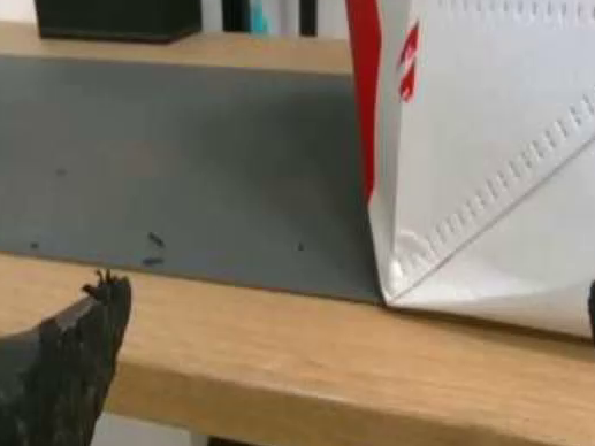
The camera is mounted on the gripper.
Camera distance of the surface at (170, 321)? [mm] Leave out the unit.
268
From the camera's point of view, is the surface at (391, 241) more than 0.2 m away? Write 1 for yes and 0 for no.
1
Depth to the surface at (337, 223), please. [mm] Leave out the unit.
345
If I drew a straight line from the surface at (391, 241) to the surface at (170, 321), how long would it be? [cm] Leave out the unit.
10.8
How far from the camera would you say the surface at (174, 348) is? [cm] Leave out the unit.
25.3
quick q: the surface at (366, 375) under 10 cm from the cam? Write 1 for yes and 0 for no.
0
